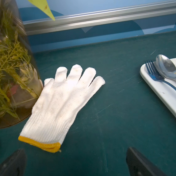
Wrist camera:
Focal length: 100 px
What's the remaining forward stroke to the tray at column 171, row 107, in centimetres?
About 9 cm.

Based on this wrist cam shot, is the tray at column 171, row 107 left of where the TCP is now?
No.

